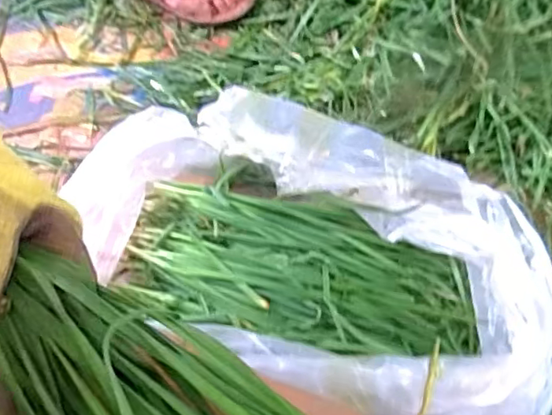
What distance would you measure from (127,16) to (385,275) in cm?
66.7

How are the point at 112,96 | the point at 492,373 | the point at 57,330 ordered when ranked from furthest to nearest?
the point at 112,96, the point at 492,373, the point at 57,330

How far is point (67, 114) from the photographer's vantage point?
89.9cm

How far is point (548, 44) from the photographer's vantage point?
818 millimetres

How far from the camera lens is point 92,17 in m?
1.02

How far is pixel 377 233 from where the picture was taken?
750 mm

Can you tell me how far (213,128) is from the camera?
70.9 centimetres

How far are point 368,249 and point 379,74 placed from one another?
24.8 centimetres

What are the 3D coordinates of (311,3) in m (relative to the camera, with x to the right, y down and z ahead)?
(0.055, -0.317, 0.891)

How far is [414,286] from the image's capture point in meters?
0.70

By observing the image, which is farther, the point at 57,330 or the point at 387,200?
the point at 387,200

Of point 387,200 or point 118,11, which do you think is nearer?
point 387,200

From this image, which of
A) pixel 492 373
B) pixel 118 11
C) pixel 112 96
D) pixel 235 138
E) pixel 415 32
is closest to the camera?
pixel 492 373

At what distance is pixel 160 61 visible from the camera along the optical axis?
96.5cm

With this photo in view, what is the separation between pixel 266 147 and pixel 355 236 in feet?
0.54

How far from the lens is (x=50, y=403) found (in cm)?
24.3

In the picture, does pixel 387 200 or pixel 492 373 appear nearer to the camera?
pixel 492 373

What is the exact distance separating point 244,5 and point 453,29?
1.245 feet

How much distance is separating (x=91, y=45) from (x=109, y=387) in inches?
34.68

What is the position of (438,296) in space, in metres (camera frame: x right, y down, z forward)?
(0.204, 0.112, 0.706)

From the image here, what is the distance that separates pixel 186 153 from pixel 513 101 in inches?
18.21

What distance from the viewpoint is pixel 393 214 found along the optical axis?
0.73m

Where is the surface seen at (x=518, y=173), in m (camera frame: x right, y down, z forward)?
(0.356, -0.049, 0.830)
